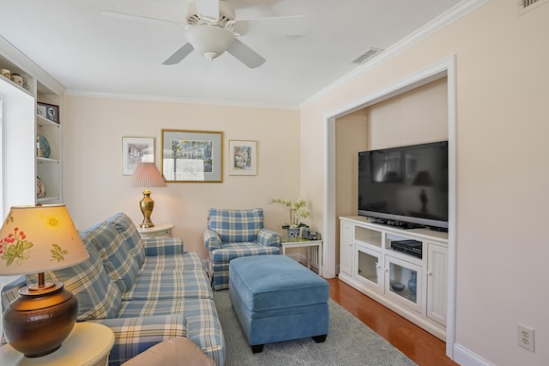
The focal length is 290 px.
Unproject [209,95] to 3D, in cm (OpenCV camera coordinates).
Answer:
(-91, -123, 406)

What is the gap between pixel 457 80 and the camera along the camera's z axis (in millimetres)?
2092

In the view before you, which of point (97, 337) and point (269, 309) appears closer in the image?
point (97, 337)

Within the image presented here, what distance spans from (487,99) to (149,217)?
3.59 meters

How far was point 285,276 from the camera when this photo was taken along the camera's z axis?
7.58 feet

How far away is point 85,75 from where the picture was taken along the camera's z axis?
326cm

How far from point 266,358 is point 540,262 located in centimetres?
180

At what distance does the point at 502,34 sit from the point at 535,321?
1.69 metres

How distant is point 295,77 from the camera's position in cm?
338

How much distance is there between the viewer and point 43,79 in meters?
3.19

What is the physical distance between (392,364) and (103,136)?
161 inches

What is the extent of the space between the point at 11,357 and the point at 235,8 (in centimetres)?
226

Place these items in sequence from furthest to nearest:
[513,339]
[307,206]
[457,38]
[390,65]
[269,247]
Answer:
[307,206] > [269,247] > [390,65] > [457,38] > [513,339]

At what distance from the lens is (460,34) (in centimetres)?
209

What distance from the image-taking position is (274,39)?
8.05 ft

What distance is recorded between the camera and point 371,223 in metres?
3.19

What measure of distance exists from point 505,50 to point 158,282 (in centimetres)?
286

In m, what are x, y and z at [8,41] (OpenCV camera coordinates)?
(-2.29, -1.22, 2.45)

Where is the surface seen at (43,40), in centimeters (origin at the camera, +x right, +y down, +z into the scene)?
(-198, -122, 245)

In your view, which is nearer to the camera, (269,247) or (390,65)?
(390,65)

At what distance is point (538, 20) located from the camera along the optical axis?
1.65 metres

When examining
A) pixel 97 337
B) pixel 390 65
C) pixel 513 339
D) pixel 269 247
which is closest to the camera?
pixel 97 337

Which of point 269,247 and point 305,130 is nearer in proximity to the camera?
point 269,247
